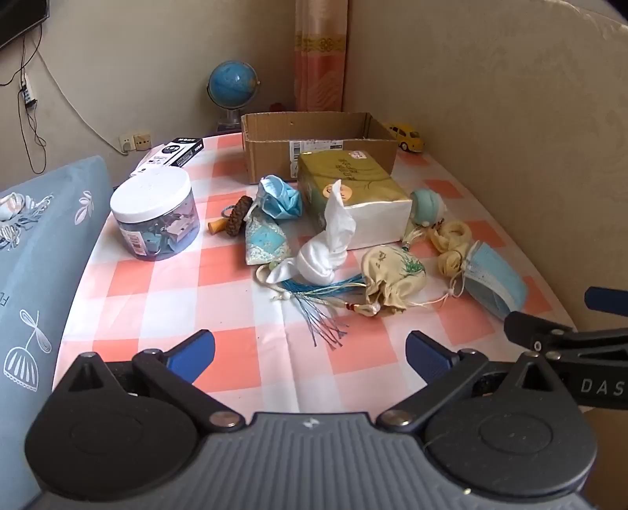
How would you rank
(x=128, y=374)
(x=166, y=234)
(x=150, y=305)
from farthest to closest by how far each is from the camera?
(x=166, y=234) → (x=150, y=305) → (x=128, y=374)

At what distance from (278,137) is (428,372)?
1.525ft

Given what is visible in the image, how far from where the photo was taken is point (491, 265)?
0.25m

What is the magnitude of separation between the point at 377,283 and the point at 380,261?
0.147 ft

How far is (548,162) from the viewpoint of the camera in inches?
10.47

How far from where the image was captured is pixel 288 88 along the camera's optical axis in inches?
46.77

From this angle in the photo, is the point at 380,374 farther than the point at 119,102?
No

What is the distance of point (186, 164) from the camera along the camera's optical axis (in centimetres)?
46.3

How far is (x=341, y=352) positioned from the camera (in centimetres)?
22.7

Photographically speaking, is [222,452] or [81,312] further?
[81,312]

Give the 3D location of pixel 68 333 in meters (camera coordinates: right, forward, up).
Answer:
(-0.249, 0.219, -0.072)

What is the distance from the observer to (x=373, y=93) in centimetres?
70.5

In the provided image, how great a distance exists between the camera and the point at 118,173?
1.23 m

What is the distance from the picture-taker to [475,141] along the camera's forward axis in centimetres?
39.5

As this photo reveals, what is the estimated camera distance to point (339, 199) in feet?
0.81

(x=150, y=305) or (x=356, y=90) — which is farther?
(x=356, y=90)

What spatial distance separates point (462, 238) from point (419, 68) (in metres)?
0.42

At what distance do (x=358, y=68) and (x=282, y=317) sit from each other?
0.84 meters

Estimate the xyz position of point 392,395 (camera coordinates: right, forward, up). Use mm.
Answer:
(62, 199, -99)

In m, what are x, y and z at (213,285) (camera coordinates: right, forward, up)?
(-0.095, 0.276, -0.021)

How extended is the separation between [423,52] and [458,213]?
37.0 cm

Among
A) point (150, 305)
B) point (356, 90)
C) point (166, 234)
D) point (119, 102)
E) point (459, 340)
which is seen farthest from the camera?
point (119, 102)

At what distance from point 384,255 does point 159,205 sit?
0.742ft
